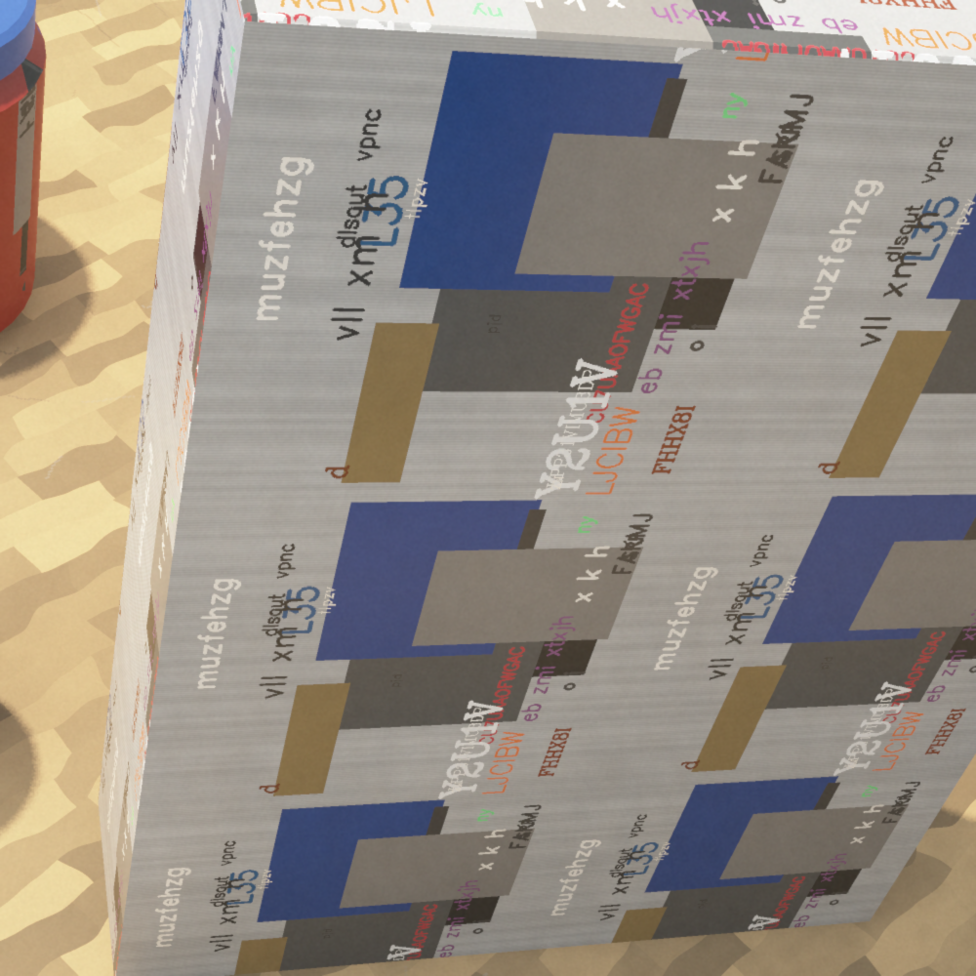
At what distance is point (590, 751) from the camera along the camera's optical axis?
0.426m

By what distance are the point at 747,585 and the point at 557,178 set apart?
0.120 metres

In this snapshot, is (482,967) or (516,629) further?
(482,967)

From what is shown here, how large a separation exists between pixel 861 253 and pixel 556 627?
0.103 metres

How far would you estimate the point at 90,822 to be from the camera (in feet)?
1.596

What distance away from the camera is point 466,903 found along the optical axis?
46.2 cm

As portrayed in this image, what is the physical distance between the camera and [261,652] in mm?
376

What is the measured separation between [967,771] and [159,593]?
28.4cm

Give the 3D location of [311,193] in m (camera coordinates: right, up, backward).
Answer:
(-0.027, 0.045, -0.297)

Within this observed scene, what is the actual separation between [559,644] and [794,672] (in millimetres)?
59

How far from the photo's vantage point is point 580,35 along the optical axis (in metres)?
0.287

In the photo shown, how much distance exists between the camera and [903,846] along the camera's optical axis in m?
0.488

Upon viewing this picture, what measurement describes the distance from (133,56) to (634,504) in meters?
0.423

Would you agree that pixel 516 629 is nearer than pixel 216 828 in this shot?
Yes

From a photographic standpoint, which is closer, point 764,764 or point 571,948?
point 764,764

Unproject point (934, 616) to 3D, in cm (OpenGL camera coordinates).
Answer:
(9.6, -2.8, -41.6)

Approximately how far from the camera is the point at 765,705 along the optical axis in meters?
0.427

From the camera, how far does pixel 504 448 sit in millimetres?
348

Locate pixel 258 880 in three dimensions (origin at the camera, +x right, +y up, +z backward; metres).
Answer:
(-0.052, -0.089, -0.436)

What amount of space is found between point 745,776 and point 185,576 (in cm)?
15.6

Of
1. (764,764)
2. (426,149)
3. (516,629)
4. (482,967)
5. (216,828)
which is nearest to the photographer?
(426,149)

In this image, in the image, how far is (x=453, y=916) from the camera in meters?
0.466

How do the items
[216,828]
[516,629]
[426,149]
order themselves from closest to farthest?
[426,149], [516,629], [216,828]
